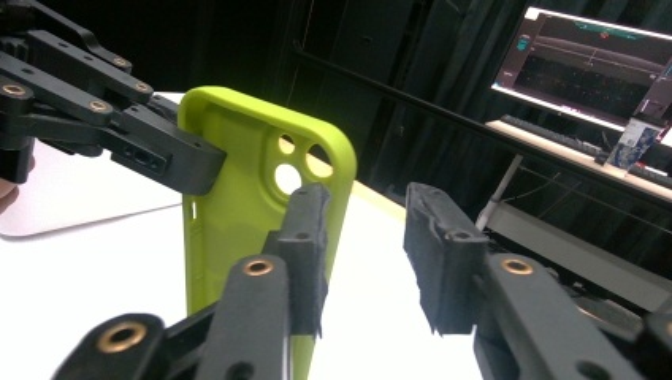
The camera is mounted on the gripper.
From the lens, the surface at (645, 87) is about 127 cm away.
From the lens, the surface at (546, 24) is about 139 cm away.
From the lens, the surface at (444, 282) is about 8 cm away.
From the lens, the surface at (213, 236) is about 16 cm away.
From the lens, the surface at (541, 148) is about 103 cm away.
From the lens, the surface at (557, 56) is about 139 cm away.
